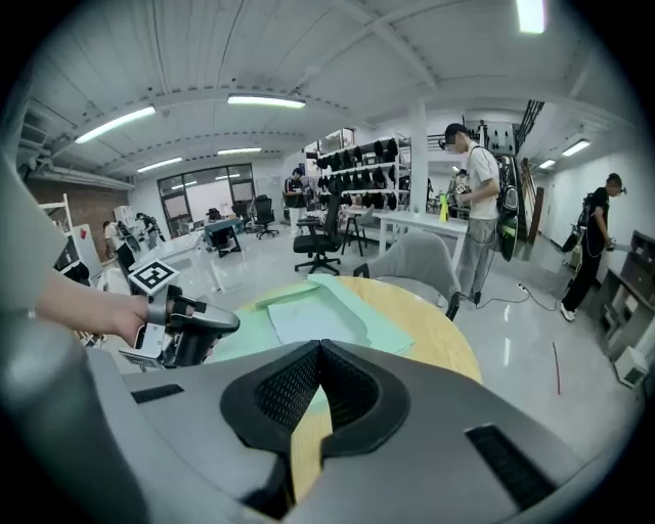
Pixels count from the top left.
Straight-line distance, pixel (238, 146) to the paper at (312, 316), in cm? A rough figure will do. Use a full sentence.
A string stretched from pixel (238, 146) to the paper at (312, 316) would measure 531 cm.
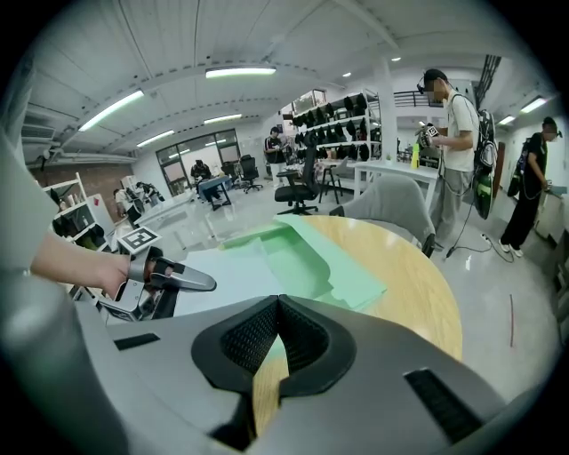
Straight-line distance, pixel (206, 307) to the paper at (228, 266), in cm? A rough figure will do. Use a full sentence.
A string stretched from pixel (206, 307) to the paper at (228, 266) would measure 10 cm.
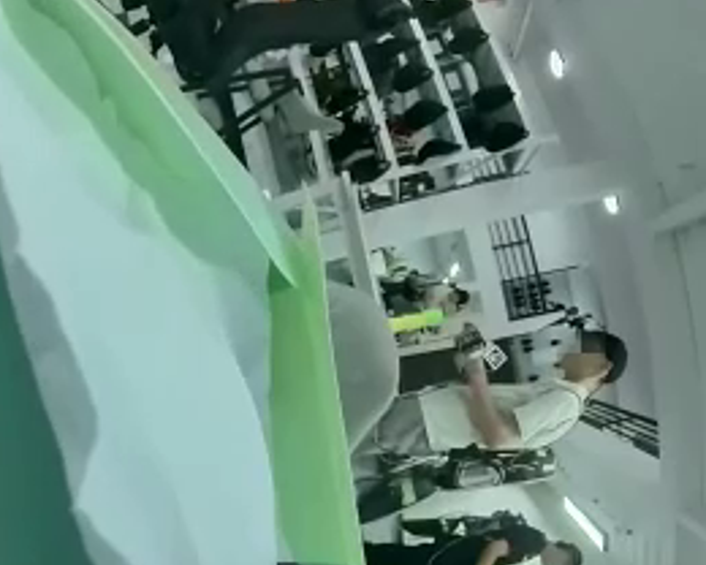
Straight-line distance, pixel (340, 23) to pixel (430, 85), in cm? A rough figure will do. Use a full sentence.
A string stretched from pixel (340, 23) to pixel (430, 85) would measure 135 cm.
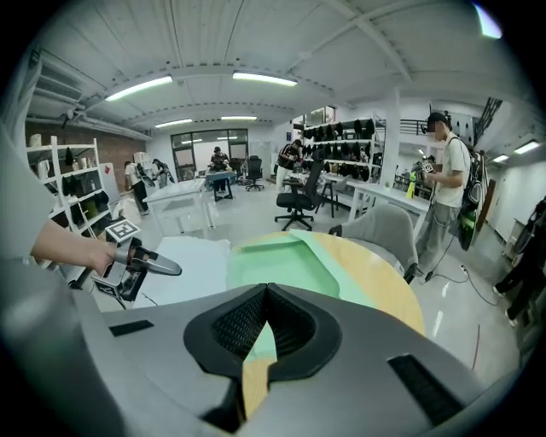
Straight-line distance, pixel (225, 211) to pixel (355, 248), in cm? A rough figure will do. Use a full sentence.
A string stretched from pixel (225, 211) to pixel (355, 248) would measure 262 cm.
